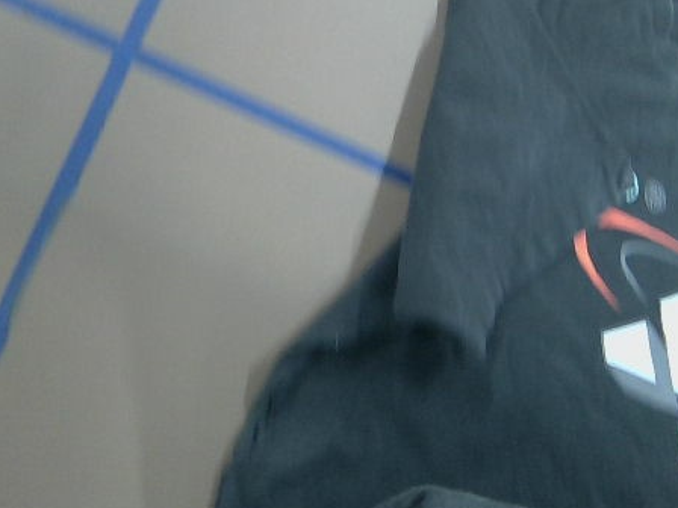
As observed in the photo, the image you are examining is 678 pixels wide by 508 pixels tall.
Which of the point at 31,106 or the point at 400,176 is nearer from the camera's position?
the point at 31,106

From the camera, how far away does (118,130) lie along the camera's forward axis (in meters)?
0.347

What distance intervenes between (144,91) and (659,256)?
1.082 feet

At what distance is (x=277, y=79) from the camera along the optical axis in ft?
1.247

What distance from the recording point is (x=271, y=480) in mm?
344

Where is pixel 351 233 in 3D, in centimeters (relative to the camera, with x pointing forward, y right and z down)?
(38.0, 0.7, -1.1)

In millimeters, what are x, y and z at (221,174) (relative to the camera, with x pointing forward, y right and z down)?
(361, -60, -41)

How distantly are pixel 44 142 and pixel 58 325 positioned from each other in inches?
3.40

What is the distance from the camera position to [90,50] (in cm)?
34.8

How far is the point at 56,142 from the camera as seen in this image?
33.6 cm

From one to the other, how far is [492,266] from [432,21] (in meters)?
0.153

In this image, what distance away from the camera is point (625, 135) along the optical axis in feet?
1.502

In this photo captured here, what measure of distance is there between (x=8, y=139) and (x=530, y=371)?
29.8 centimetres

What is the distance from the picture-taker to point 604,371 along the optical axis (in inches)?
16.48

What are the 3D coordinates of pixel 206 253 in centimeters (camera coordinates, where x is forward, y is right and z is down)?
(35.2, -6.6, -0.1)

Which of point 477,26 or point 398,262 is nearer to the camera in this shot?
point 398,262

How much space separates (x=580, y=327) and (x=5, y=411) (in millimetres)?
309

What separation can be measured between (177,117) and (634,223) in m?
0.292

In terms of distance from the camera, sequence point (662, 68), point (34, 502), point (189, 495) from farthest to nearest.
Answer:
point (662, 68), point (189, 495), point (34, 502)

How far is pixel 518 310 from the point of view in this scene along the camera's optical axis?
40.7 cm

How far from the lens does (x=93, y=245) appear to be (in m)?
0.334

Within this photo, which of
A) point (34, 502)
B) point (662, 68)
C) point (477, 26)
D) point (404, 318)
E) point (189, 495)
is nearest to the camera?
point (34, 502)

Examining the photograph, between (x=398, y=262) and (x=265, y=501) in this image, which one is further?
(x=398, y=262)
